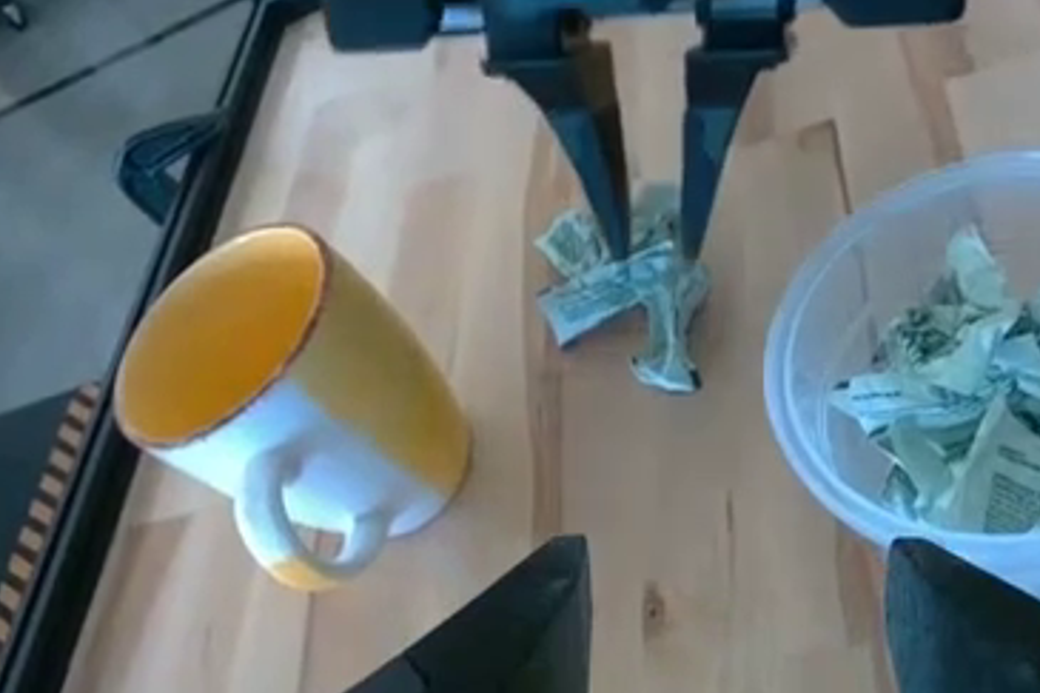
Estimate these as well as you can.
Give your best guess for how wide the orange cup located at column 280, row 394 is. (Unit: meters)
Around 0.080 meters.
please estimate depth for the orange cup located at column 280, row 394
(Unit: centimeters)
Around 27.0 centimeters.
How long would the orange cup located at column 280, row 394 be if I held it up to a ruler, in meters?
Around 0.120 meters.
